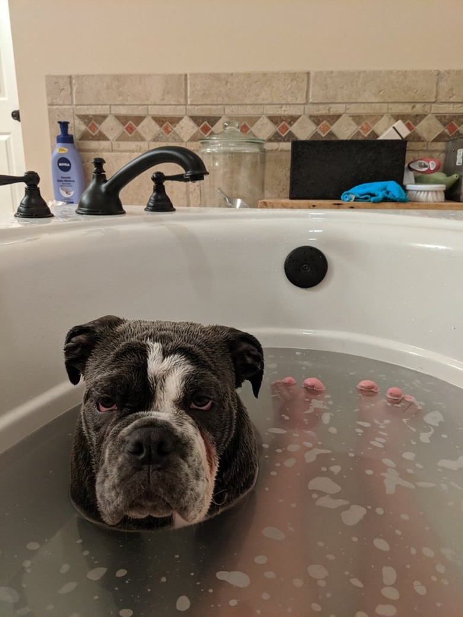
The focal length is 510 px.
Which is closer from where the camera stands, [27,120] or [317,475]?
[317,475]

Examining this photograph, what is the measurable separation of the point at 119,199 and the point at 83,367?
0.62m

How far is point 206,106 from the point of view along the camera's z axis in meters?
1.56

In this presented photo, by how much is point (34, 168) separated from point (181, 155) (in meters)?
0.96

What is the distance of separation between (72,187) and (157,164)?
0.70 metres

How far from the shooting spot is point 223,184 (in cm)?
153

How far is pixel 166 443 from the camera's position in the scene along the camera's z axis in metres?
0.50

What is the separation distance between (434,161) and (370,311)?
64cm

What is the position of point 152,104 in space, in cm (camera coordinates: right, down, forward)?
(-25, -64, 159)

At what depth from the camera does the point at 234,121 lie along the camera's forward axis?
1.51 metres

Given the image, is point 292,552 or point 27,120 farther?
point 27,120

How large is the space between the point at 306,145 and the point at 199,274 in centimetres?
59

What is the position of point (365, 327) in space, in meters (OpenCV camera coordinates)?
(0.30, 0.04, 1.14)

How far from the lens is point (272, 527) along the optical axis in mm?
665

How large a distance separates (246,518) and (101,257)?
55cm

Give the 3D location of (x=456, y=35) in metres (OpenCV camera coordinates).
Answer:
(0.64, -0.78, 1.45)

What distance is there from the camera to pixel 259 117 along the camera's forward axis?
5.10 feet

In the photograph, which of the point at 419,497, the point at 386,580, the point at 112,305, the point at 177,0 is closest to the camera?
the point at 386,580

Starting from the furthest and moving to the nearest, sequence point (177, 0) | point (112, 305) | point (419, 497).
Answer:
point (177, 0), point (112, 305), point (419, 497)

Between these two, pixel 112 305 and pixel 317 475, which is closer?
pixel 317 475

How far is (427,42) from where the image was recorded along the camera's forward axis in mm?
1463

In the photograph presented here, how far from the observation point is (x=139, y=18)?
5.03 feet

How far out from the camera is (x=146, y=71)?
5.15ft
